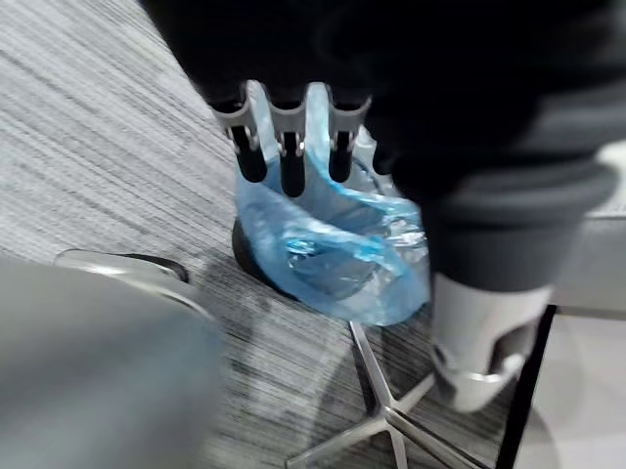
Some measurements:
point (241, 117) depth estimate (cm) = 12.4
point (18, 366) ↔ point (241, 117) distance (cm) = 11.9
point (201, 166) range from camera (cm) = 54.2
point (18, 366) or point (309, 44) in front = point (309, 44)
